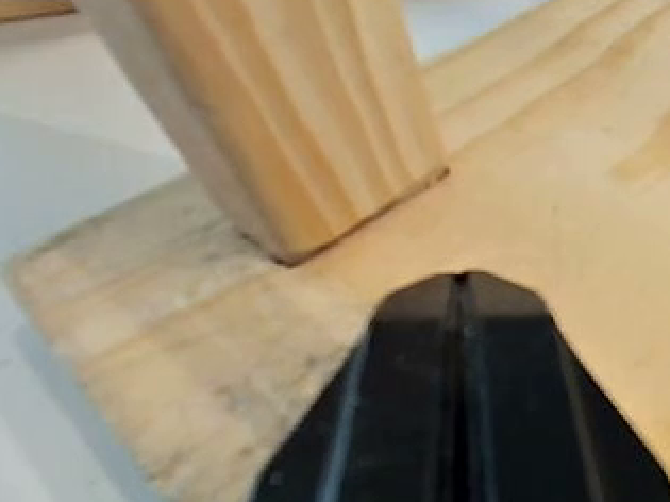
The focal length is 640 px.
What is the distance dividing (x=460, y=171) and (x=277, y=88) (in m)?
0.045

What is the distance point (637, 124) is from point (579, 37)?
1.61 inches

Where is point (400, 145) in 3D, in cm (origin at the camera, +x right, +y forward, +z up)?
(1.2, 11.8, 1.9)

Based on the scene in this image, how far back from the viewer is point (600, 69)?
15.3cm

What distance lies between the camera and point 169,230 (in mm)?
124

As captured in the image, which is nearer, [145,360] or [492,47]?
[145,360]

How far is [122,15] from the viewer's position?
0.094m

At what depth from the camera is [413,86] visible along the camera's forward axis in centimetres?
11.6

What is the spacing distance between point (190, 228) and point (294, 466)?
0.223ft

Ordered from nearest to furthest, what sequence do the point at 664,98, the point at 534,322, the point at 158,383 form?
the point at 534,322 → the point at 158,383 → the point at 664,98

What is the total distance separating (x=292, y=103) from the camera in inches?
4.05

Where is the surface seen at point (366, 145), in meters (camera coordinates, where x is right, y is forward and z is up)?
(0.006, 0.113, 0.018)

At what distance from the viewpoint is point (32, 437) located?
0.123 m

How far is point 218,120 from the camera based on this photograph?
0.325 feet

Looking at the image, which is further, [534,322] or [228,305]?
[228,305]

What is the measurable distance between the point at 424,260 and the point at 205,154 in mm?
39

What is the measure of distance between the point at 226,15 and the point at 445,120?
63mm

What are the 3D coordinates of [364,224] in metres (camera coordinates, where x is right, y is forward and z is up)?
(0.006, 0.118, 0.005)

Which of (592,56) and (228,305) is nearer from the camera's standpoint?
(228,305)

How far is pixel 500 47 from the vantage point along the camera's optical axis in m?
0.166

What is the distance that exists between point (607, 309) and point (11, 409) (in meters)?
0.108

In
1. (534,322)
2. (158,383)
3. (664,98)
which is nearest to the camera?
(534,322)

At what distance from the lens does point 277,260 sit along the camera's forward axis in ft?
0.375
